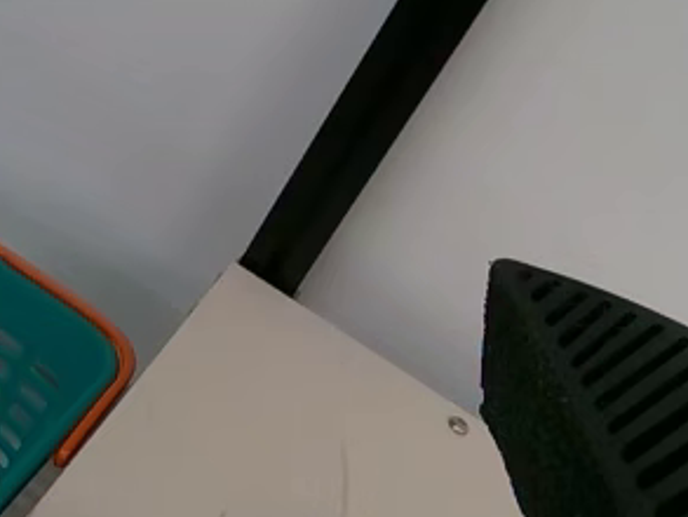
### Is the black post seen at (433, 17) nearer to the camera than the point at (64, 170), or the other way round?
black post seen at (433, 17)

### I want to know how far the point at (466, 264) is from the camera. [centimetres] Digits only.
61.4

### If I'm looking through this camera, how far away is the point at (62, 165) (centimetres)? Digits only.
64.5

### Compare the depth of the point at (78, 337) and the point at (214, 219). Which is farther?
point at (214, 219)

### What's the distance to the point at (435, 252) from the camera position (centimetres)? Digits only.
61.5

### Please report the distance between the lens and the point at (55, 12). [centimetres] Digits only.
59.7

